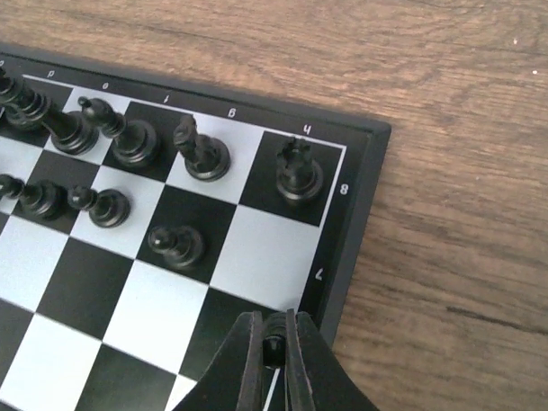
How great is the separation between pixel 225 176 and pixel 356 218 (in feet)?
0.17

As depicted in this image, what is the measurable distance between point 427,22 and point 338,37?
0.04m

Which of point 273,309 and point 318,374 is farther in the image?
point 273,309

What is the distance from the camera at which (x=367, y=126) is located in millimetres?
133

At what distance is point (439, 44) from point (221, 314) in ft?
0.48

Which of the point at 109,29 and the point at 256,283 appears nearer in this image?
the point at 256,283

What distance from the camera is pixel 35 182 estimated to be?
149 millimetres

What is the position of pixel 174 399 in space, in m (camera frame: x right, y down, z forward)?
(-0.034, 0.066, 0.117)

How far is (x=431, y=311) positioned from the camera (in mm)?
128

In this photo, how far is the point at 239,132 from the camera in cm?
14.0

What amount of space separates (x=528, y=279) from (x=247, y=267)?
0.10m

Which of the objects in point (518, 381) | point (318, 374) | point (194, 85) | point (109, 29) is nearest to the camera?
point (318, 374)

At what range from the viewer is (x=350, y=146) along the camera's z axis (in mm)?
132

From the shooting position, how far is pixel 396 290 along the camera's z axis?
132 millimetres

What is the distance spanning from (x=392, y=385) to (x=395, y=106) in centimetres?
11.0

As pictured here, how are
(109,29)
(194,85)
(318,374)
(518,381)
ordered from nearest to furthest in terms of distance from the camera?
(318,374) → (518,381) → (194,85) → (109,29)

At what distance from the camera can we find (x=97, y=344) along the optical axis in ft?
0.41

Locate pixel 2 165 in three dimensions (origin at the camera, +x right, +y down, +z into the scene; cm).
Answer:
(-12.2, -1.8, 15.4)

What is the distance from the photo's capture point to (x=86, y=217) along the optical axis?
140 mm

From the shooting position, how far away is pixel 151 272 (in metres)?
0.13

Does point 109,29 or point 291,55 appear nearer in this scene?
point 291,55

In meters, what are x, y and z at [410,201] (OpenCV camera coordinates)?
(0.054, -0.001, 0.140)

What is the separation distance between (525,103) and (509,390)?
109 mm
